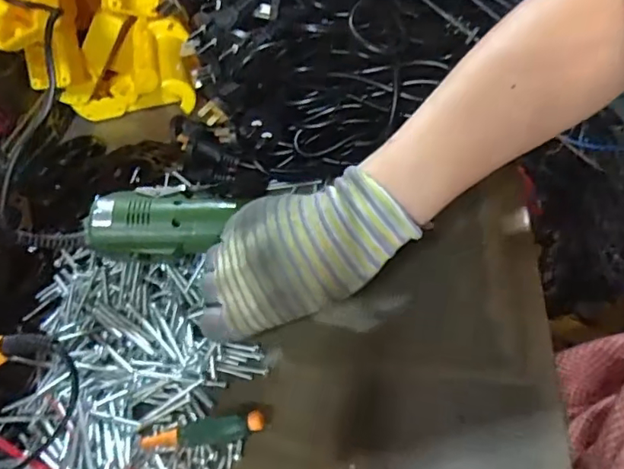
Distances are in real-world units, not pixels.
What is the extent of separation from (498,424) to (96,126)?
0.491 m

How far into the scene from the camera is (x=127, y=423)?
334 millimetres

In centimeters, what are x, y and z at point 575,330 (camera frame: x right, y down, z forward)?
(50.2, 18.3, 101.9)

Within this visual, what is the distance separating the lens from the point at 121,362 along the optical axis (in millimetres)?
356

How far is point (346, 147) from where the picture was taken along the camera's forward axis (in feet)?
1.418

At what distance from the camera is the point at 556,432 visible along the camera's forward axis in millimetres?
300

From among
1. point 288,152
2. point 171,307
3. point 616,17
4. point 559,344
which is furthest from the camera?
point 559,344

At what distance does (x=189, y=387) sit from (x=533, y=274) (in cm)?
24.3

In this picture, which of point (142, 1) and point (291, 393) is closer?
point (291, 393)

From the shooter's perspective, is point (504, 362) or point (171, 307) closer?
point (504, 362)

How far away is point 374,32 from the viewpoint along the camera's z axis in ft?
1.336

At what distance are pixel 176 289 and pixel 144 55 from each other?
0.240 metres

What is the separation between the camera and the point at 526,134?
1.113ft

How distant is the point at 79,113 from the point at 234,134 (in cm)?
23.4

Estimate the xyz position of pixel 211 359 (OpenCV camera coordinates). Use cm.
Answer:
(-6.7, 8.3, 35.7)

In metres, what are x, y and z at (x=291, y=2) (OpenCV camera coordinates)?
(-0.017, -0.186, 0.430)

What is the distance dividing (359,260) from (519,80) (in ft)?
0.466

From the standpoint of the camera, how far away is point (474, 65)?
32.5 cm

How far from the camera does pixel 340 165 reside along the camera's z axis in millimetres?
443

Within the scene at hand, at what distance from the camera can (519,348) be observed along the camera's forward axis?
33.3cm

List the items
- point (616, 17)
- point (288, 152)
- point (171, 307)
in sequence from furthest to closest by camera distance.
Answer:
1. point (288, 152)
2. point (171, 307)
3. point (616, 17)

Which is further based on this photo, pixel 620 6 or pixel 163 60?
pixel 163 60

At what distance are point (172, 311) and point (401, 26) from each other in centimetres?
27.2
